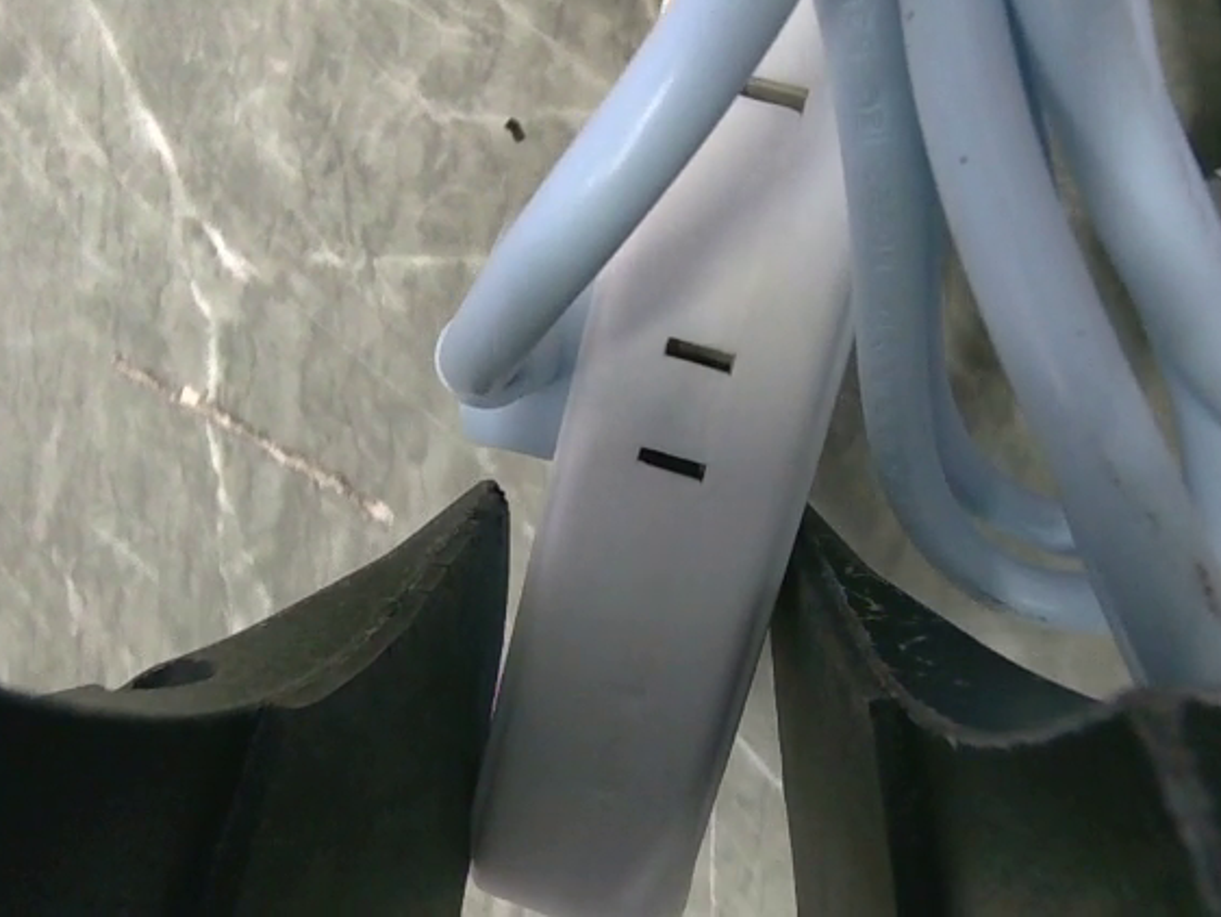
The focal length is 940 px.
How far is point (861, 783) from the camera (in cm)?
7.1
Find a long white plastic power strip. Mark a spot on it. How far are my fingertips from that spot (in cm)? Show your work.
Where the fingertips would meet: pixel (643, 511), depth ≈ 14.9 cm
Long white plastic power strip: pixel (713, 353), depth ≈ 10.9 cm
Forward = object depth - fingertip depth = 10.9 - 14.9 = -4.0 cm
Right of the fingertips ≈ 1.0 cm
Down from the fingertips ≈ -2.3 cm
Straight-line distance = √(forward² + right² + down²) = √((-4.0)² + 1.0² + (-2.3)²) = 4.7 cm
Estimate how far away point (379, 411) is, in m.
0.23
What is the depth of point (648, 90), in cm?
8.3
